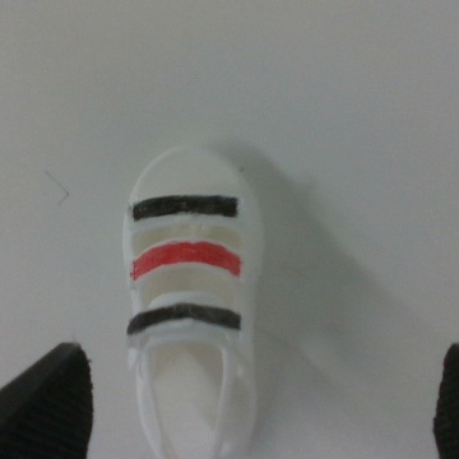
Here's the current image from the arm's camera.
1. Gripper needs to face the shoe near (191, 228). What's the shift across and up/down? Measure in meters. Answer in JSON. Use signs: + is right and up.
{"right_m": -0.021, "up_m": 0.003}
2. How far is the shoe near (191, 228) beyond where the jaws currently end, along the gripper axis? Measure in meters. Answer in JSON.
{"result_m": 0.090}
